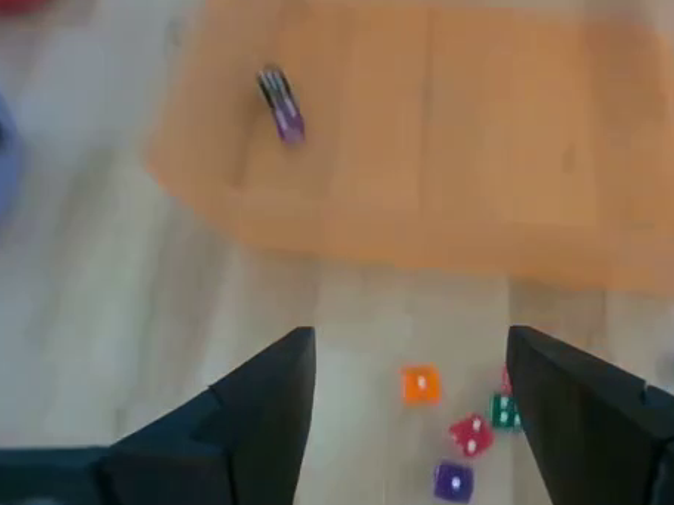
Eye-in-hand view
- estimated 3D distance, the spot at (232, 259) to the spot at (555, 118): 183 millimetres.
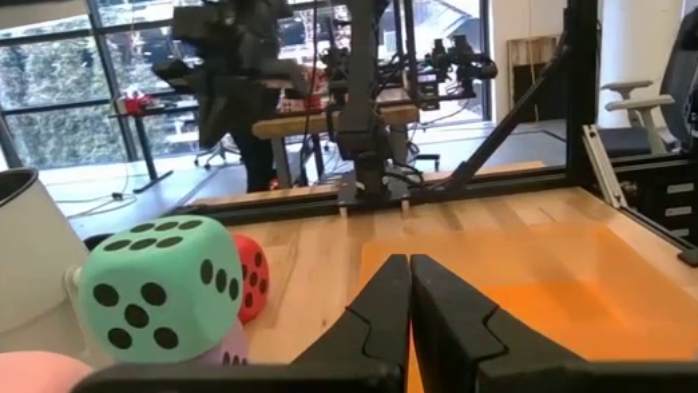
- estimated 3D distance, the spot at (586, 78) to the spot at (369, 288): 730 millimetres.
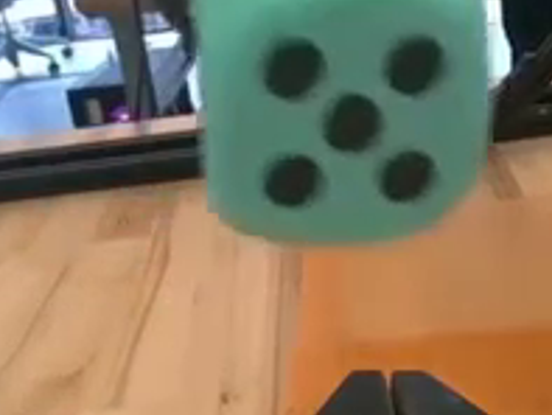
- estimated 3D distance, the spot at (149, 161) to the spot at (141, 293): 206 millimetres.
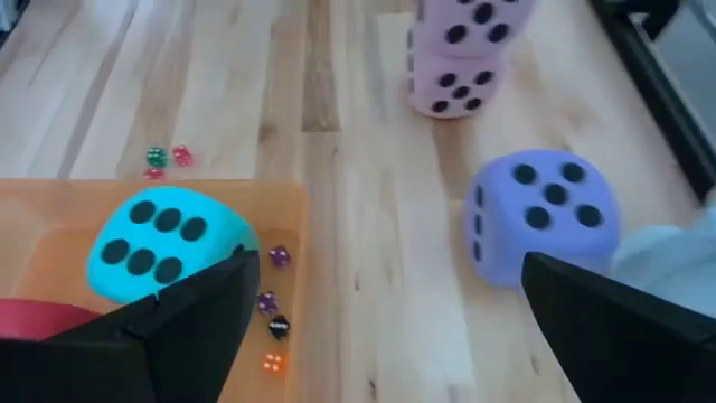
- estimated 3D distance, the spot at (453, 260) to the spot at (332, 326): 112 millimetres.
